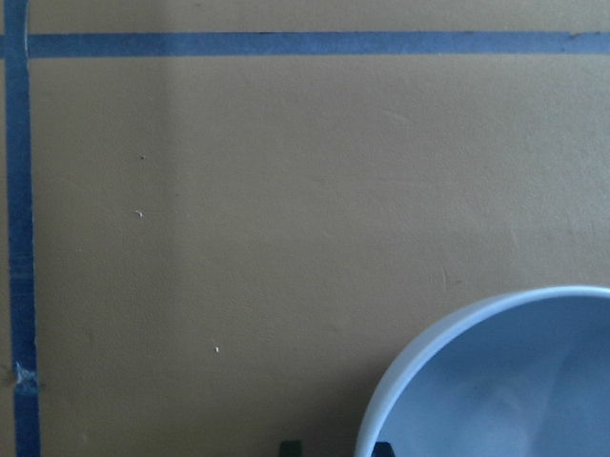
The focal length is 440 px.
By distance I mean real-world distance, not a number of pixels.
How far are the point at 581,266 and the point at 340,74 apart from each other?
13.3 centimetres

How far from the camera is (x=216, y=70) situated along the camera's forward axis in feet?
0.601

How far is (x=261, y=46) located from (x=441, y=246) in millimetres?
113

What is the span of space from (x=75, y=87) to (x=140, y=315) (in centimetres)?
9.7

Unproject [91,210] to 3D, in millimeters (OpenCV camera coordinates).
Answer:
(-87, -8, 179)

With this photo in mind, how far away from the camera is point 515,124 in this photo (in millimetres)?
191

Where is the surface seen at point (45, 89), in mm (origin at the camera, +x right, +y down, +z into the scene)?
(-105, -58, 179)

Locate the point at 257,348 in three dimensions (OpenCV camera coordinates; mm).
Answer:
(-20, 49, 183)

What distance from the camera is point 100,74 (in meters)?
0.180

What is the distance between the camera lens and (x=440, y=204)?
18.9cm

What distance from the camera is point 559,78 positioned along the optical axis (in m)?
0.193

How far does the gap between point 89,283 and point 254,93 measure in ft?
0.337

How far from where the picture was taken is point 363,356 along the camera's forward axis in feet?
0.610

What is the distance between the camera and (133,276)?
7.09 inches

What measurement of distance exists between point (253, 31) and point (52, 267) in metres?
0.126

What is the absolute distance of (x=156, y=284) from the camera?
7.11 inches

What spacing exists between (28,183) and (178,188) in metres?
0.060

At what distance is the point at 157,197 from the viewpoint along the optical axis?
0.594 ft
